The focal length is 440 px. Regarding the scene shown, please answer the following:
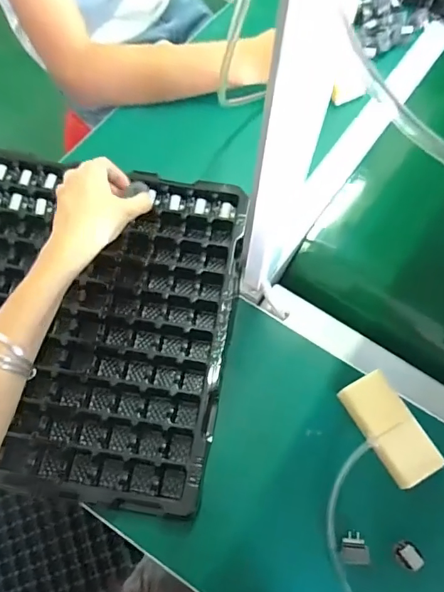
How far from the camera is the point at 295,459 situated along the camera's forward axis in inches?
17.99

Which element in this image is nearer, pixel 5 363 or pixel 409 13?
pixel 5 363

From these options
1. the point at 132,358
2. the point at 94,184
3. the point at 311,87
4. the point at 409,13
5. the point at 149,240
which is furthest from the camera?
the point at 409,13

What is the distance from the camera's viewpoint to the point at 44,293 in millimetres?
384

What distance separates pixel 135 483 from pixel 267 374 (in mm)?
188

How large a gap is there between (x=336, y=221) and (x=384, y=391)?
0.251m

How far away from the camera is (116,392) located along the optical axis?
47.8 cm

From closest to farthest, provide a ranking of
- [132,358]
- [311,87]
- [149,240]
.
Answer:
[311,87] → [132,358] → [149,240]

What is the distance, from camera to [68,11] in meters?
0.629

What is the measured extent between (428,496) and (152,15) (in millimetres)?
944

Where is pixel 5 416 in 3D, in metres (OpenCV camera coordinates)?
(-0.185, 0.106, 0.364)

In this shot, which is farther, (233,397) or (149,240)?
(149,240)

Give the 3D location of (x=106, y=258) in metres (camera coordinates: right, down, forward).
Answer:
(-0.139, -0.038, 0.541)

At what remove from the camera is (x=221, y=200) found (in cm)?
58.3

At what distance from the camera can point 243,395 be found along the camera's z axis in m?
0.483

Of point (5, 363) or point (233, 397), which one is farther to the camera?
point (233, 397)

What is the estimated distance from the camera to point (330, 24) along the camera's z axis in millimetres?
301

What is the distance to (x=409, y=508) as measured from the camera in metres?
0.440

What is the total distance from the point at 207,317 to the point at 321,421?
7.00 inches

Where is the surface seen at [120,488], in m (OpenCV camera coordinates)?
(-0.105, 0.201, 0.426)

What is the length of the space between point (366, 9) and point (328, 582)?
2.740ft

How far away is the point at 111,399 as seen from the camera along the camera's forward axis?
474 millimetres

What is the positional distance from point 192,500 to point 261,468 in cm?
9.0
